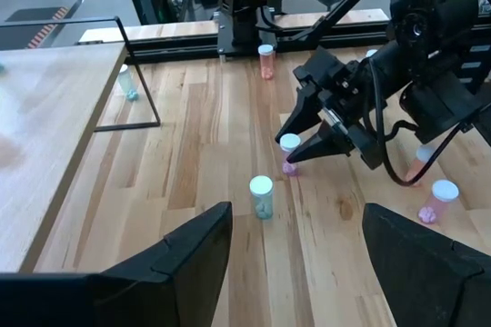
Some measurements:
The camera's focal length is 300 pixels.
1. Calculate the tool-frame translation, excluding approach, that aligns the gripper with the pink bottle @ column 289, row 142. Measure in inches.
right by 0.2, down by 1.7
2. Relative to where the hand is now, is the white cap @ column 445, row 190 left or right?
right
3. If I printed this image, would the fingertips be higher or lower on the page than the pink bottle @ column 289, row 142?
Lower
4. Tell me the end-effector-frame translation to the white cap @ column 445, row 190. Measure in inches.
right by 6.9, down by 3.2, forward by 7.9
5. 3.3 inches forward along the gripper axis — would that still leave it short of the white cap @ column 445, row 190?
Yes
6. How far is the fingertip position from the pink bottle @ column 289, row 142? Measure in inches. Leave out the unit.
10.5
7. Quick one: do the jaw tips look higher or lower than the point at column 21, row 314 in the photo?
Higher
